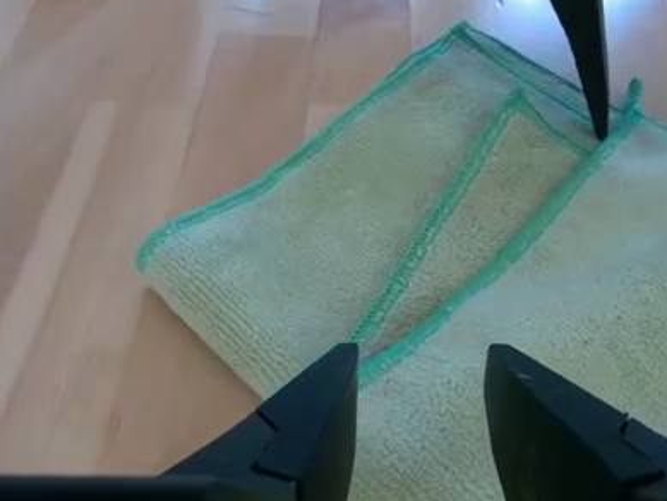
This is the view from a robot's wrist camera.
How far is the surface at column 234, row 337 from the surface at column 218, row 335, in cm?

around 0.5 cm

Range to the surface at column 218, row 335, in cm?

around 18.7 cm

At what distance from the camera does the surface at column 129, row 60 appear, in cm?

around 26.8 cm

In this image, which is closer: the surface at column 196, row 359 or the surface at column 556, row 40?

the surface at column 196, row 359

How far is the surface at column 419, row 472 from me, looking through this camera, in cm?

around 16.0 cm

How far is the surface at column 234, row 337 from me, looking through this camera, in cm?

around 18.7 cm

